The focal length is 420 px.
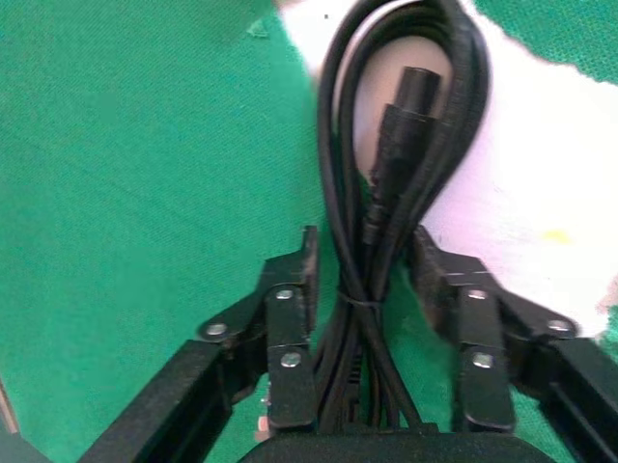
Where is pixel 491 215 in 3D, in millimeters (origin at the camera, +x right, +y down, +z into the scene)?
(67, -6, 149)

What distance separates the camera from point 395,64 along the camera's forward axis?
0.498ft

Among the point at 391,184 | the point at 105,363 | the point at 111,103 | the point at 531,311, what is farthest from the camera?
the point at 105,363

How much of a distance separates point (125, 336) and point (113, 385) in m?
0.051

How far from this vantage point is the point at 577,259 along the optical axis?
13.9 centimetres

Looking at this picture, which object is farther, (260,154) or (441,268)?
(260,154)

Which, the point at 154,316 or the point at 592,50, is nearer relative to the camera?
the point at 592,50

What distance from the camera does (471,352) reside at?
0.095 m

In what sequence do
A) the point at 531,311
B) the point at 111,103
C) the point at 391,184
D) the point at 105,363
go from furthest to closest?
the point at 105,363 > the point at 111,103 > the point at 391,184 > the point at 531,311

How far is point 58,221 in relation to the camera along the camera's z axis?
0.886 ft

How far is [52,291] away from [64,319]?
0.021 metres

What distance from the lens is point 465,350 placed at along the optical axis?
9.5 centimetres

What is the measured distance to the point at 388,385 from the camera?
157 millimetres

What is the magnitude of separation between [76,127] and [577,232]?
0.245 metres

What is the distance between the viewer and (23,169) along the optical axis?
0.268 m

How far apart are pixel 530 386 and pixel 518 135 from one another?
0.266ft

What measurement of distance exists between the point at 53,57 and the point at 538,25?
0.226 metres

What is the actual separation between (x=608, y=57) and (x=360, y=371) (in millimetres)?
138

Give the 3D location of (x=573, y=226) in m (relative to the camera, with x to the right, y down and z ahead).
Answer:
(0.091, -0.002, 0.137)

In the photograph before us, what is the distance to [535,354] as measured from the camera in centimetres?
10.4

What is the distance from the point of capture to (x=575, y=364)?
9.0 cm

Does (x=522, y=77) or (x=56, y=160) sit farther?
(x=56, y=160)

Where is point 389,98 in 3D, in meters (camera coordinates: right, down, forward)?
(0.030, -0.050, 0.156)
